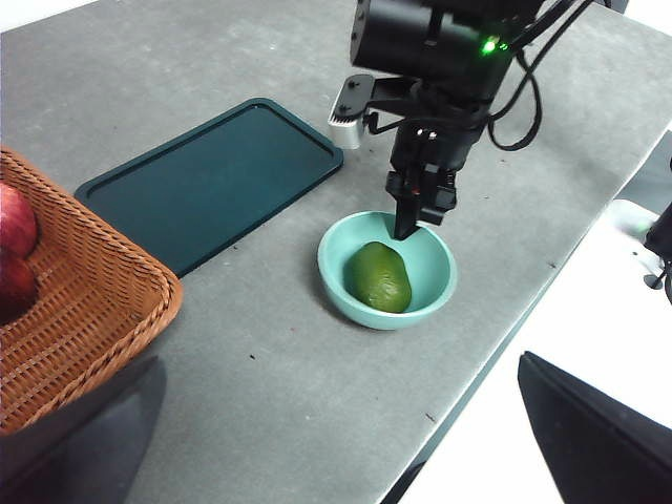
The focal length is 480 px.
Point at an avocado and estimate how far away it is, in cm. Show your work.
Position in the image: (380, 276)
Opposite edges: (351, 280), (406, 276)
Span in the image = sqrt((406 - 351)**2 + (280 - 276)**2) = 55 px
Real span ~ 5.1 cm
Depth = focal length * real span / span in the image = 480 * 5.1 / 55 = 44.5 cm
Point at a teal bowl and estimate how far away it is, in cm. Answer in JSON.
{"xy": [341, 296], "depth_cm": 40.8}
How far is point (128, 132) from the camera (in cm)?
57.6
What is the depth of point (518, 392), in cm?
41.8
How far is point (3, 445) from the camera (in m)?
0.082
